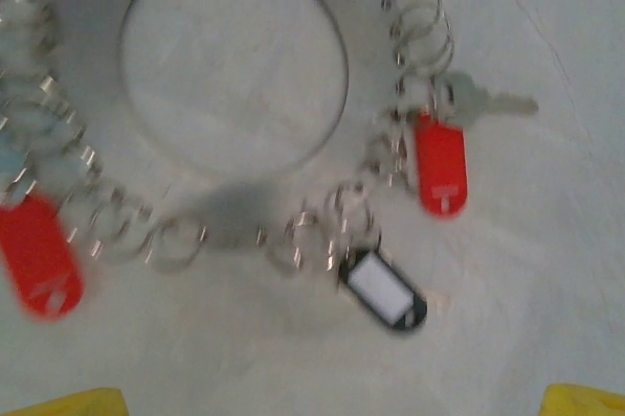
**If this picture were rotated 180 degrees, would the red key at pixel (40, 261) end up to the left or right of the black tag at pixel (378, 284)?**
right

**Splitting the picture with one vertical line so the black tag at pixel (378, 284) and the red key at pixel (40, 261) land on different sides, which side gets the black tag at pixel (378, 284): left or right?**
right

